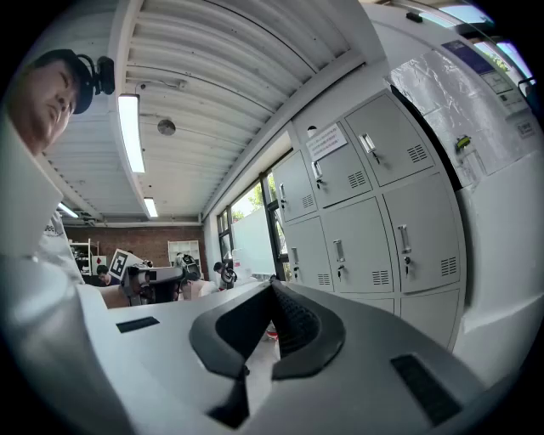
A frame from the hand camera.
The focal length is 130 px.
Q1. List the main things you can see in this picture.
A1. There are grey metal lockers, a black gripper, a person in a cap, ceiling lights, windows and a brick wall.

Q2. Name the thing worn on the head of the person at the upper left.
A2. A dark cap

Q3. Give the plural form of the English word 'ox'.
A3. Oxen

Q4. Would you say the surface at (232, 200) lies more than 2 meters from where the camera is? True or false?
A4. true

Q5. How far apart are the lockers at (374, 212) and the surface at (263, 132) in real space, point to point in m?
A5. 1.81 meters

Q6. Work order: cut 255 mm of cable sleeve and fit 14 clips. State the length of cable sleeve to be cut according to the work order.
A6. The work order calls for 255 mm of cable sleeve.

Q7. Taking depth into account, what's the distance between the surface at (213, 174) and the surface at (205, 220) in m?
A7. 2.37 meters

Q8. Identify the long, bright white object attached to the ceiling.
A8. A tube light

